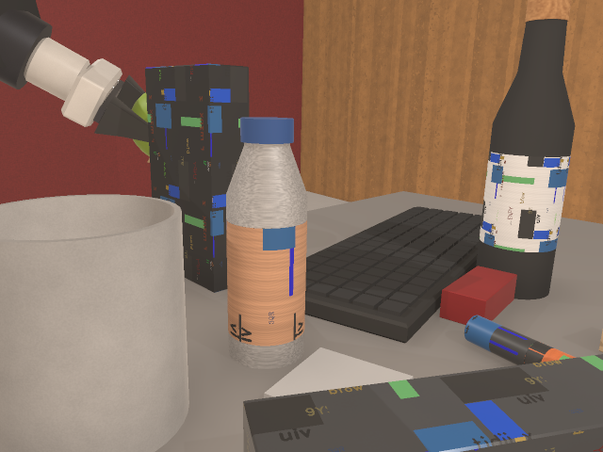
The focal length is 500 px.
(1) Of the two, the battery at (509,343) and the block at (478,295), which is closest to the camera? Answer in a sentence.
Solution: Of the battery at (509,343) and the block at (478,295), the one in front from the camera's view is the battery.
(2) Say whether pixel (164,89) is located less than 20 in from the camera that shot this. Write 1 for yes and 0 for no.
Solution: 1
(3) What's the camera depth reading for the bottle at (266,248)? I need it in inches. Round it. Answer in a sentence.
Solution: The range from the camera to the bottle at (266,248) is 11 in.
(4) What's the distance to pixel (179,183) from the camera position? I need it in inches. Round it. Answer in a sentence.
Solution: The camera is separated from pixel (179,183) by 16 in.
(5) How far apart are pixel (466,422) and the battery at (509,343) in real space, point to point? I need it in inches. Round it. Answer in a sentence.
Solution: In the real scene, pixel (466,422) and the battery at (509,343) are separated by 5 in, point to point.
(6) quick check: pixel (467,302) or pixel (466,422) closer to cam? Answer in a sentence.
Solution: Between pixel (467,302) and pixel (466,422), the one closer to the camera is pixel (466,422).
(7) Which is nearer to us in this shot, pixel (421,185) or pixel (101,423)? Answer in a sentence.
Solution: Between pixel (421,185) and pixel (101,423), the one more in the foreground is pixel (101,423).
